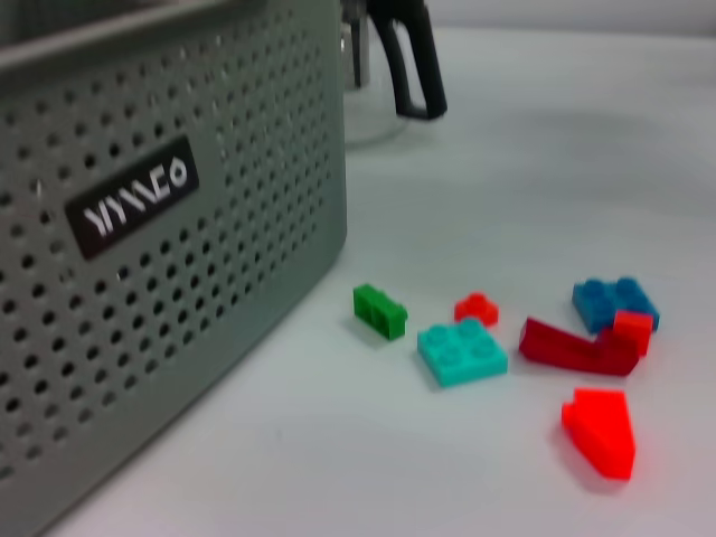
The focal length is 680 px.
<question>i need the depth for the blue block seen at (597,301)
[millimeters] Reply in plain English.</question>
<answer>The depth of the blue block seen at (597,301) is 329 millimeters.</answer>
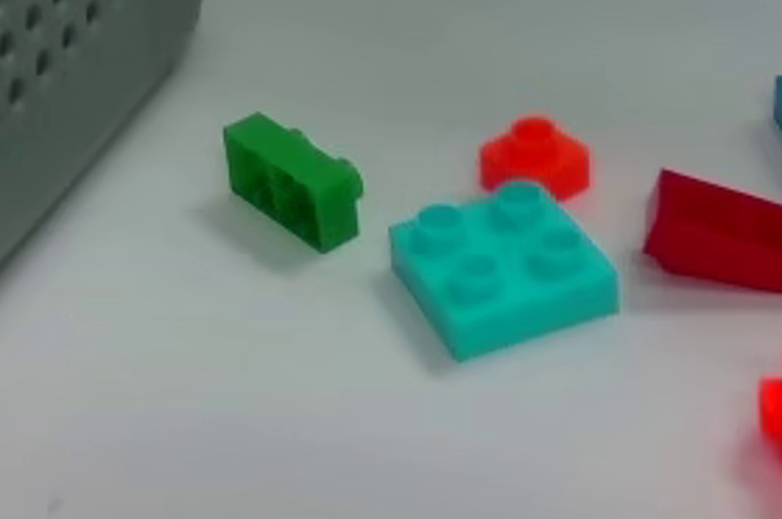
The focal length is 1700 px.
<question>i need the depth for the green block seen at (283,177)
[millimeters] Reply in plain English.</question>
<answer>The depth of the green block seen at (283,177) is 334 millimeters.</answer>
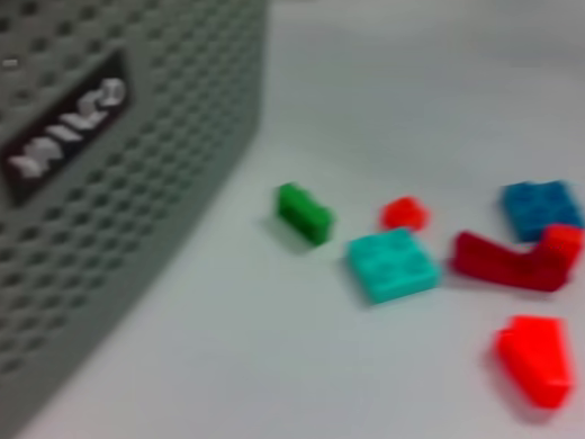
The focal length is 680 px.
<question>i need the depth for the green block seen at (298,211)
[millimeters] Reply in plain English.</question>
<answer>The depth of the green block seen at (298,211) is 318 millimeters.</answer>
